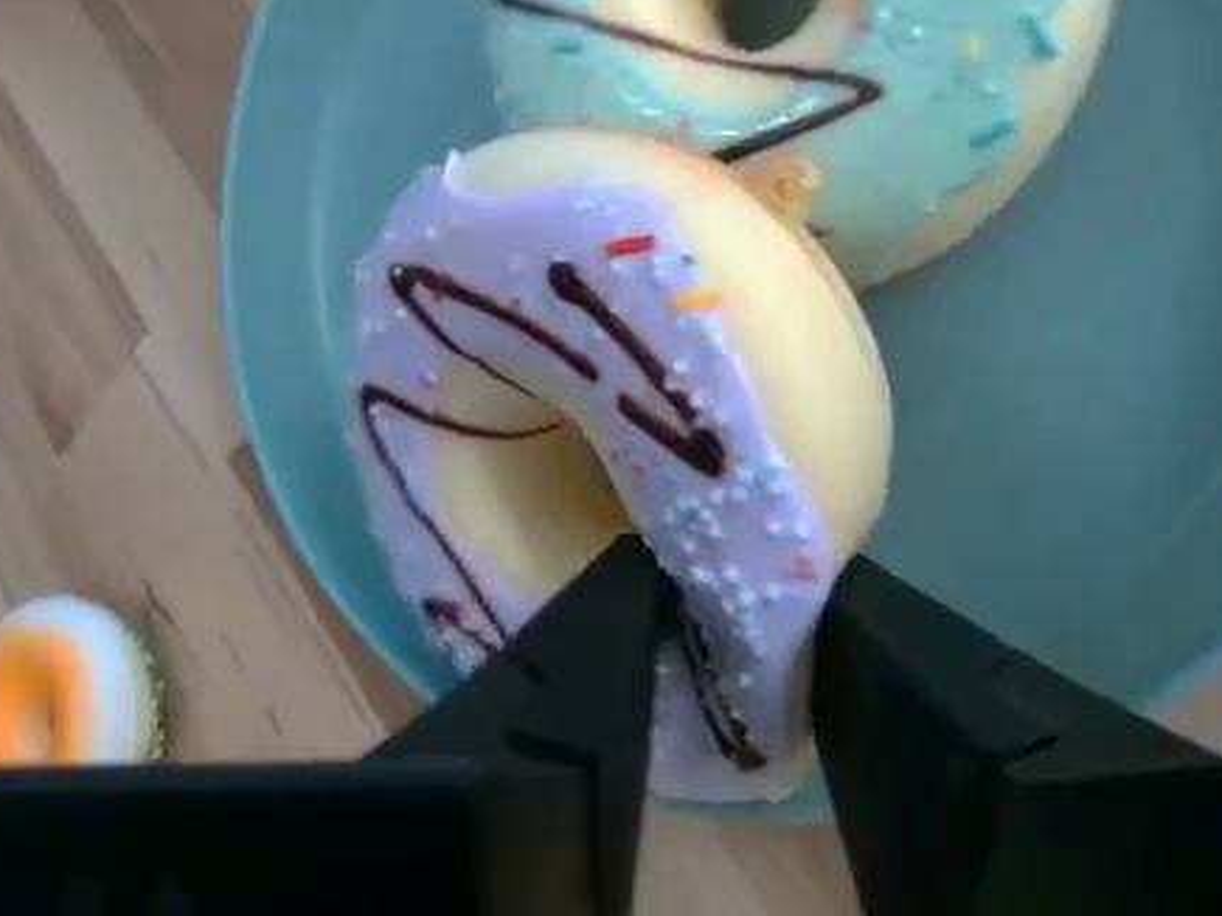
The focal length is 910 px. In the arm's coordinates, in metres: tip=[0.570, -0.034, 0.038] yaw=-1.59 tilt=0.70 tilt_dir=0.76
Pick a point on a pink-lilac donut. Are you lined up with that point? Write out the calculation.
Pink-lilac donut: at (633, 439)
Spot straight below the gripper: (734, 568)
Offset right in the picture ≈ -0.001 m
Offset up in the picture ≈ 0.014 m
Picture right, in the arm's axes = (cos(yaw), sin(yaw)) = (cos(-1.59), sin(-1.59)) = (-0.019, -1.000)
Picture up, in the arm's axes = (-sin(yaw), cos(yaw)) = (1.000, -0.019)
Move = offset right × picture right + offset up × picture up = -0.001 × (-0.019, -1.000) + 0.014 × (1.000, -0.019) = (0.014, 0.001) m
Target = tip + move = (0.570, -0.034) + (0.014, 0.001) = (0.584, -0.033) m
Distance to move = √(0.014² + 0.001²) = 0.014 m
Lined up (within 0.02 m)? 0.014 < 0.02, so yes
